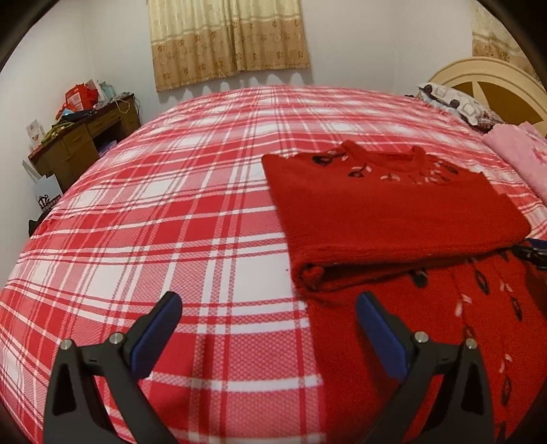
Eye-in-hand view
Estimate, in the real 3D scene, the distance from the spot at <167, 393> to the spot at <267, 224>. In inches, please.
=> 6.6 inches.
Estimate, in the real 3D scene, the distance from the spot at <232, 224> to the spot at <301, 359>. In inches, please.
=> 5.4 inches.
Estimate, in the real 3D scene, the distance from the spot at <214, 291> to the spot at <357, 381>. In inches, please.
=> 4.7 inches.
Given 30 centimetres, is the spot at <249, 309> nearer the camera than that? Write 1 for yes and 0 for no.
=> 1
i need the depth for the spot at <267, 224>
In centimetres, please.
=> 19.8 centimetres.
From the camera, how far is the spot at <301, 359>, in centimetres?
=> 11.1 centimetres.
